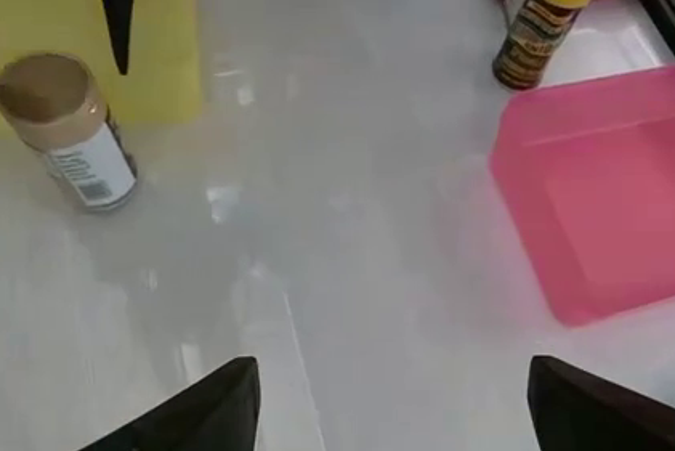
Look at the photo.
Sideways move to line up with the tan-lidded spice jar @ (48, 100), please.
Left: 7.6 inches.
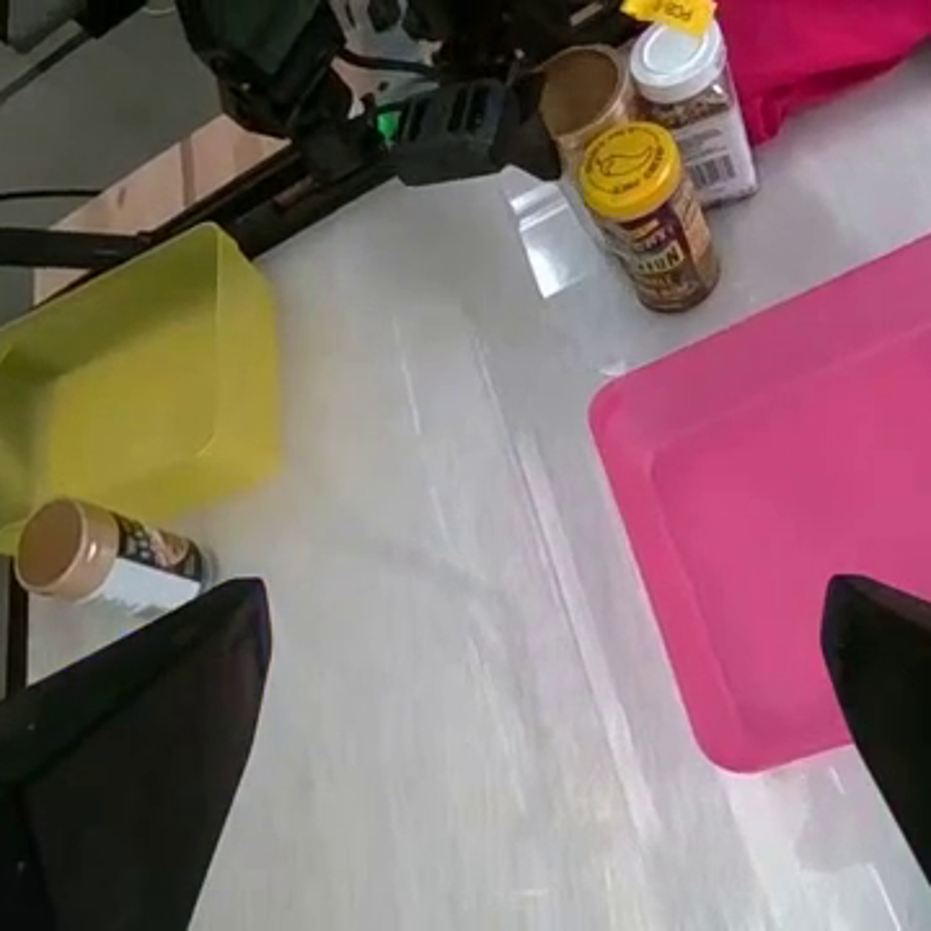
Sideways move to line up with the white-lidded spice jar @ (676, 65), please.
Right: 3.4 inches.
